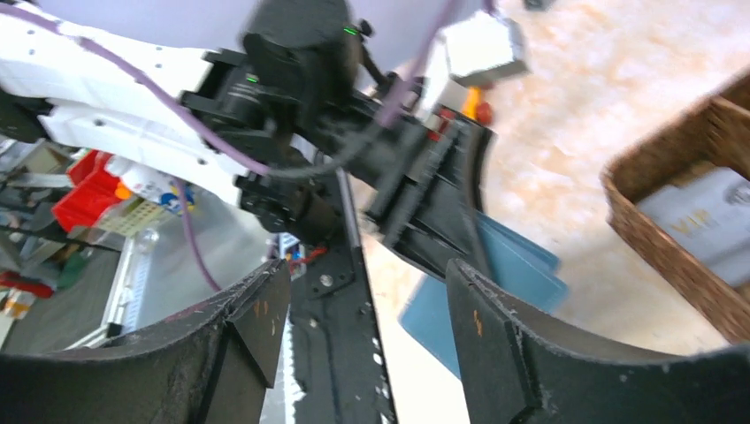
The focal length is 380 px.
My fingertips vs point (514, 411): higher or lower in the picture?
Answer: higher
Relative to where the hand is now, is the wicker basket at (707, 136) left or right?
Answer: right
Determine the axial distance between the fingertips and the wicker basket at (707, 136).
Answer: around 6.3 in
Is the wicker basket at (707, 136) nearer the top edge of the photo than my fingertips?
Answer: yes
